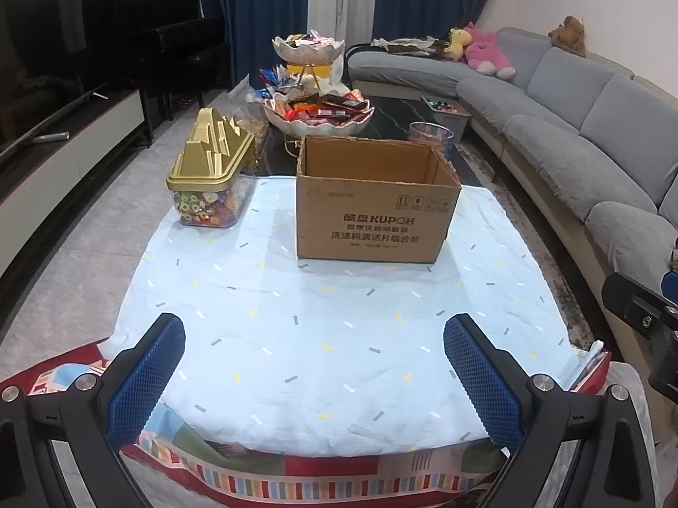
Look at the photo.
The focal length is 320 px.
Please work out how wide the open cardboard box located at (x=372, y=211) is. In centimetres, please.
23.1 centimetres

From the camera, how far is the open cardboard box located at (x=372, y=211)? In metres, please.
0.440 metres

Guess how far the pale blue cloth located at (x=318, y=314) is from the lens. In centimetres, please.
43.0 centimetres

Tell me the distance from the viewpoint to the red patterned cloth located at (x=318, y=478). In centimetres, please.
34.3 centimetres

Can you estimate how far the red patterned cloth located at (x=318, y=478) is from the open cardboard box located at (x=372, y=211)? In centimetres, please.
39.7 centimetres

